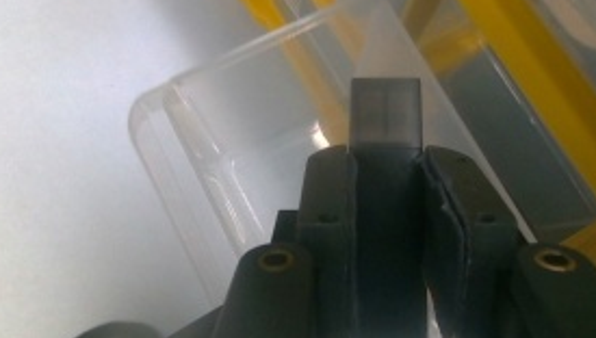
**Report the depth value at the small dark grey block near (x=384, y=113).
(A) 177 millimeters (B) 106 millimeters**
(B)

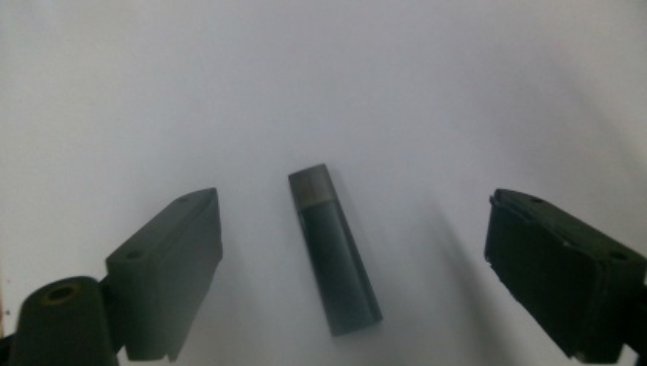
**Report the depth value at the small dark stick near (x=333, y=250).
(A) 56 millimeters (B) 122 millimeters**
(B)

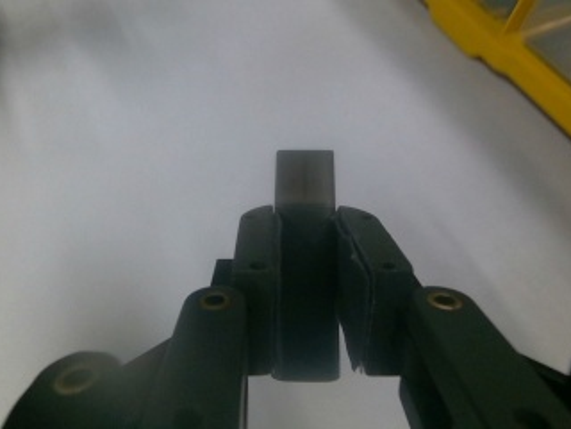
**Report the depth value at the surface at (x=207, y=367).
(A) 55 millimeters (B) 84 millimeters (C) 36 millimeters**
(A)

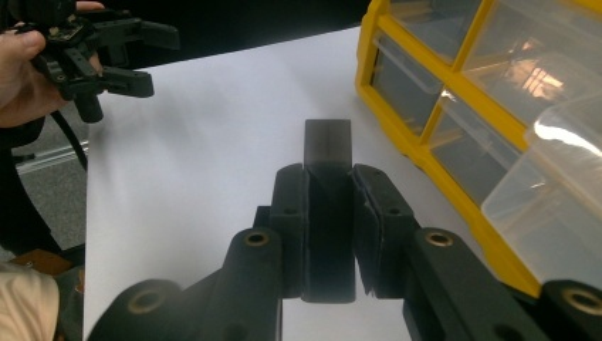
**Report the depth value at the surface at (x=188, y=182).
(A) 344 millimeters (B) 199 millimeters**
(A)

